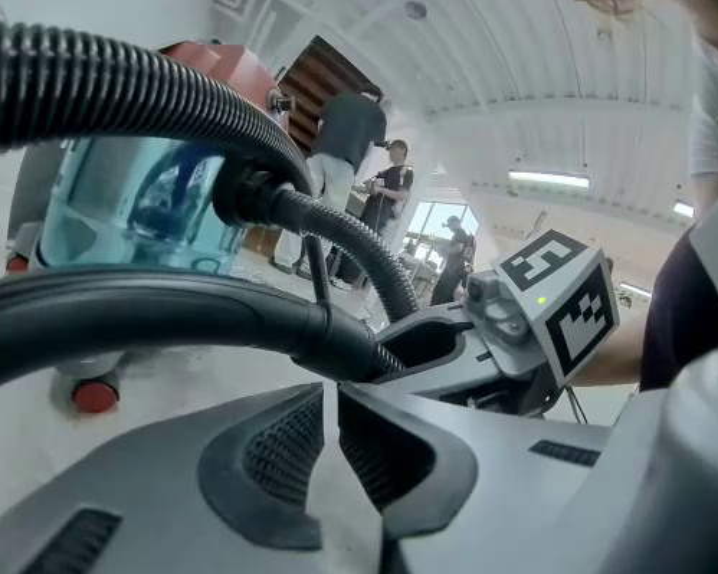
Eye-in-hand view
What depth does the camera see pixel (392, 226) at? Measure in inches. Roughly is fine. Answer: 94 inches.
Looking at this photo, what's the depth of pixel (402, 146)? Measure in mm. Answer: 2027 millimeters.
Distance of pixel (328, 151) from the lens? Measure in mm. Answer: 1392 millimeters.
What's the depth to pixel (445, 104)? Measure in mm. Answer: 2454 millimeters.
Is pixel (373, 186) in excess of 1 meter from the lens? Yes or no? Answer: Yes.
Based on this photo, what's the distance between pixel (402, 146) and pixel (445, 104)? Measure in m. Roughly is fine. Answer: 1.43 meters.
